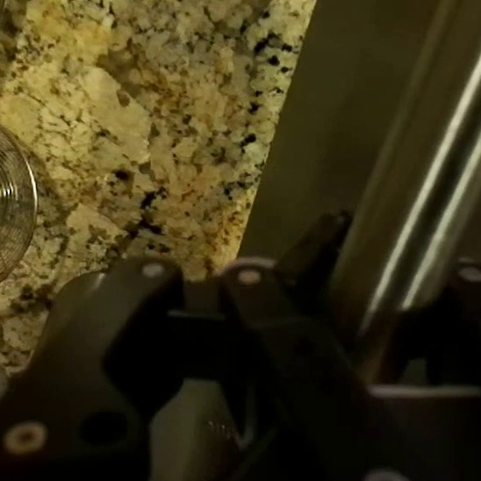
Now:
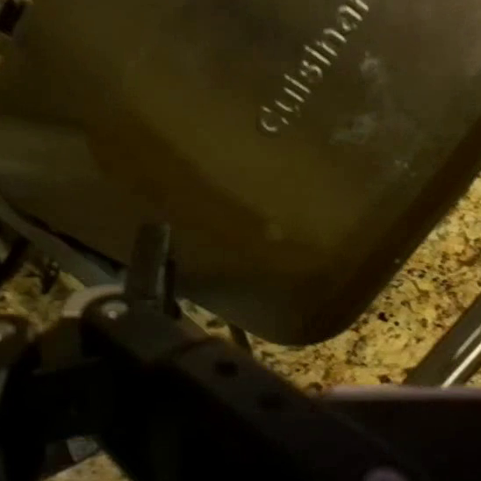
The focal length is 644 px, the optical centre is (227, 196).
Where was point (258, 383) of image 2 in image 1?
on the gripper
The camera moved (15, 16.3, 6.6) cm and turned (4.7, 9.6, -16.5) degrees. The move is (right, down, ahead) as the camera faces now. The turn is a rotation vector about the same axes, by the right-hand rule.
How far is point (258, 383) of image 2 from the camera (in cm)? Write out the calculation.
Same point in image 1: it moves with the camera, so can't triangulate
Depth by eye ≈ 8.9 cm
